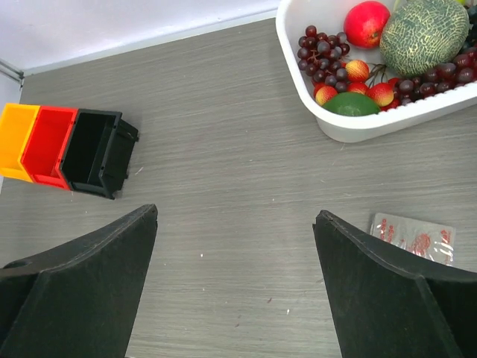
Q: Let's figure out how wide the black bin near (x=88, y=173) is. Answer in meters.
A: 0.134 m.
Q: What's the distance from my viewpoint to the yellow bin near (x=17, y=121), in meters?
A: 0.742 m.
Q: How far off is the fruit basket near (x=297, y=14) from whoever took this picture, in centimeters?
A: 49.3 cm.
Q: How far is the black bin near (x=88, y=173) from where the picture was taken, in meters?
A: 0.681 m.
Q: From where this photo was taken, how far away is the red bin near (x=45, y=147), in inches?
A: 27.6 in.
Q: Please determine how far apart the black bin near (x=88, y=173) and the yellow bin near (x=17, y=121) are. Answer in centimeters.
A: 26.3 cm.
